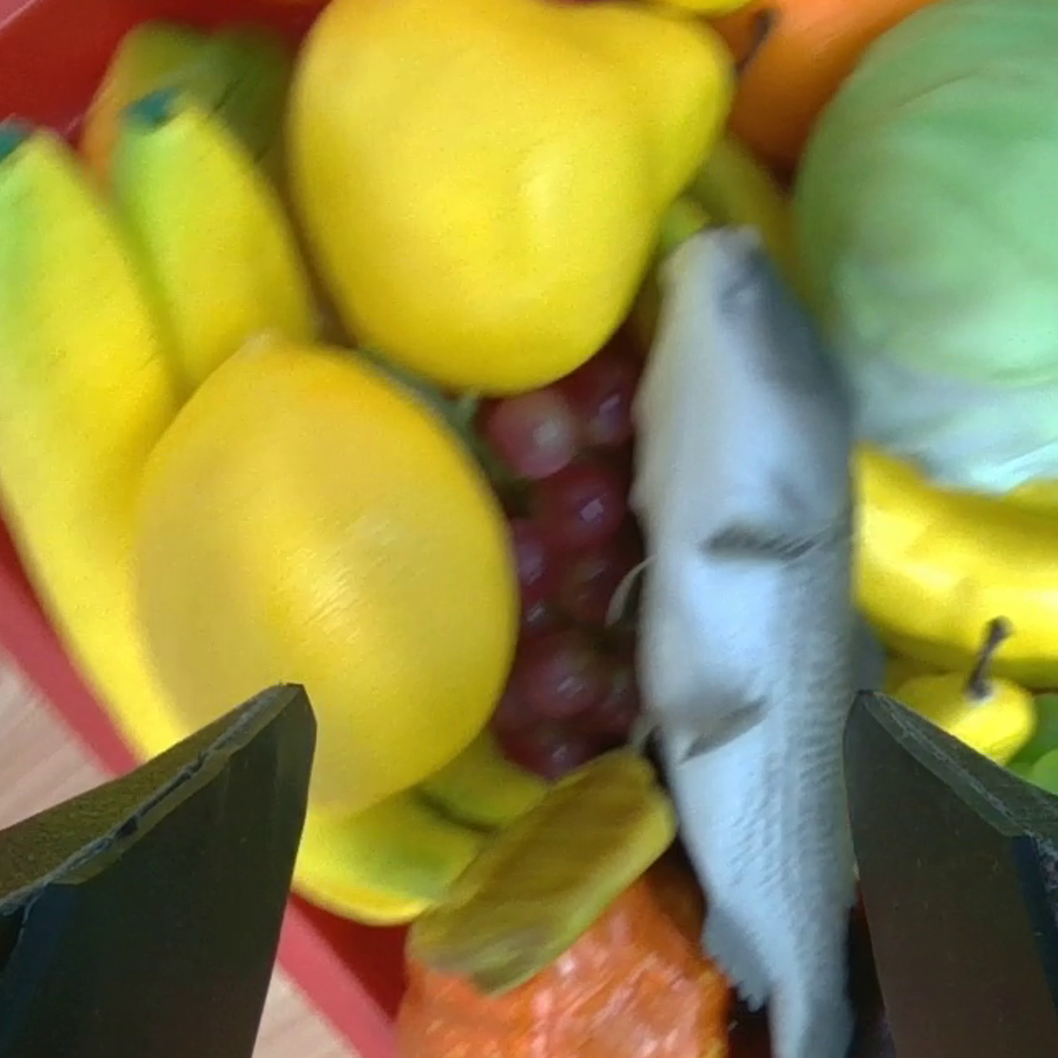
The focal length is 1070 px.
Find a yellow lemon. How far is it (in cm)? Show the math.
Location: (322, 562)
Opposite edges: (150, 455), (497, 698)
Apparent size = √((497 - 150)² + (698 - 455)²) = 424 px
Actual size ≈ 7.3 cm
Depth = focal length × actual size / apparent size = 1070 × 7.3 / 424 = 18.4 cm
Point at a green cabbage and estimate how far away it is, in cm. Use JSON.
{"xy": [1027, 216], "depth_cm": 18.1}
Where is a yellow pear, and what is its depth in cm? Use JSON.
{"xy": [493, 167], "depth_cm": 17.1}
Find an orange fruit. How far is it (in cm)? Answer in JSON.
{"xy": [592, 1047], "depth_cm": 22.9}
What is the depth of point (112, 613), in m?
0.20
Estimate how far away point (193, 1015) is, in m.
0.10
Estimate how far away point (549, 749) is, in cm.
23.8
